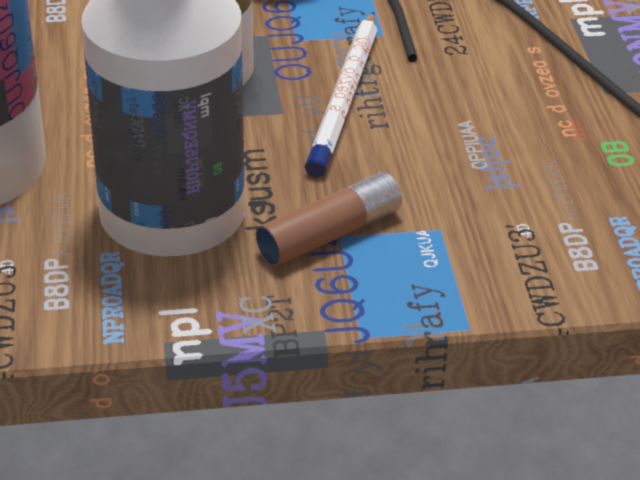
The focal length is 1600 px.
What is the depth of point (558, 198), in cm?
70.9
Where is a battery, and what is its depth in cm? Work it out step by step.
Pixel: (328, 218)
Opposite edges: (260, 249), (397, 186)
Apparent span = sqrt((397 - 260)^2 + (249 - 186)^2) = 151 px
True span: about 6.7 cm
Depth = focal length * true span / apparent span = 1600 * 6.7 / 151 = 71.0 cm
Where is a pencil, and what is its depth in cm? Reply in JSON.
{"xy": [341, 99], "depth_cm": 74.9}
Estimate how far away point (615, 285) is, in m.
0.664
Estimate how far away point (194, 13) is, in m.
0.614
